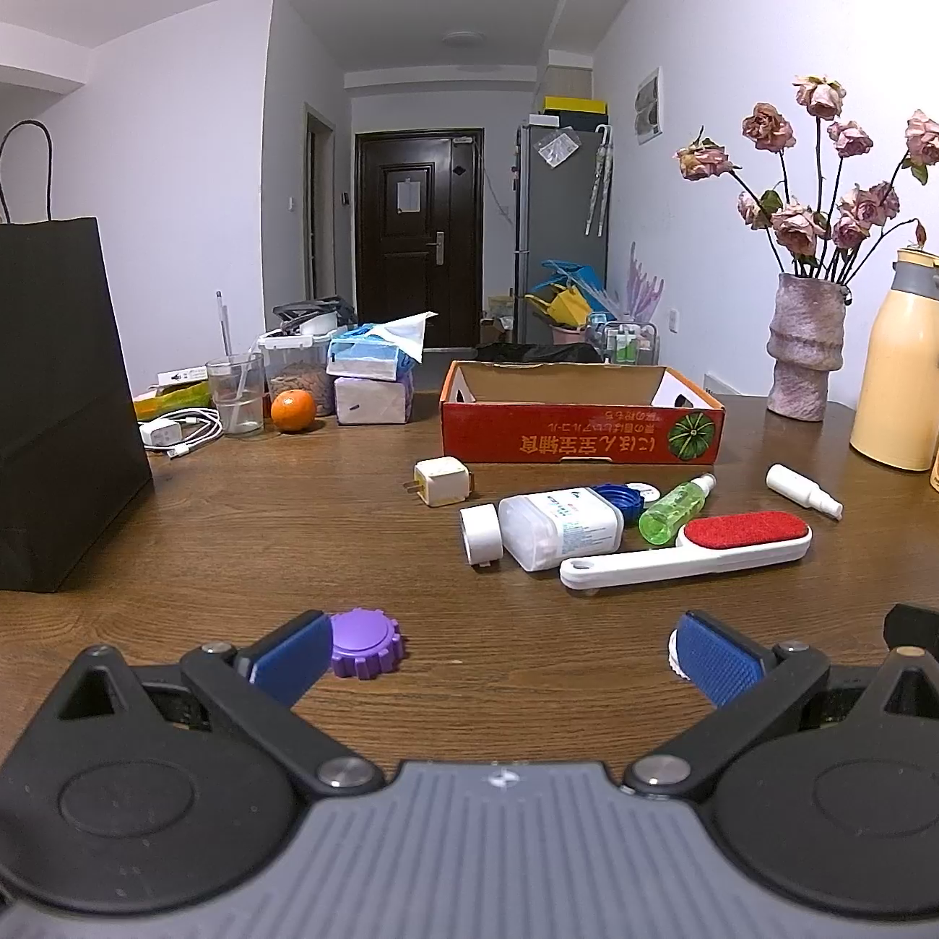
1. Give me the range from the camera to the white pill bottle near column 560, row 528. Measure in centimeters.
40.0 cm
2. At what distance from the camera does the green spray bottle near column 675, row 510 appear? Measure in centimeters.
45.6 cm
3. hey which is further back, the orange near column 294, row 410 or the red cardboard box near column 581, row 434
the orange
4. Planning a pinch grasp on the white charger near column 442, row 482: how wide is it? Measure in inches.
2.1 in
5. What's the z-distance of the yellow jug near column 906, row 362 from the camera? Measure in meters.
0.579 m
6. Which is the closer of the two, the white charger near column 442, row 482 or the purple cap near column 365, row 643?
the purple cap
